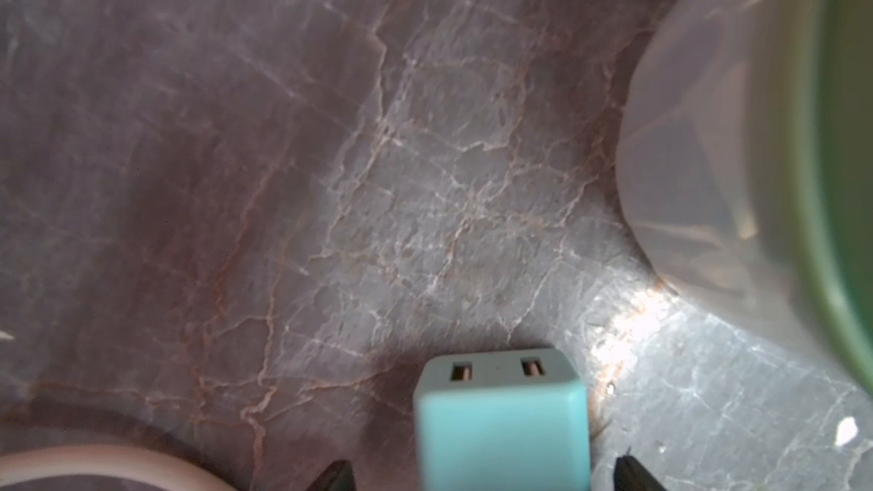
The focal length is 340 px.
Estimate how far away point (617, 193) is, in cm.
9.3
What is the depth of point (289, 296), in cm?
9.7
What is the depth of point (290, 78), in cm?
8.8
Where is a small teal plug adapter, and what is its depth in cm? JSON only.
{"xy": [502, 407], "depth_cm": 7.5}
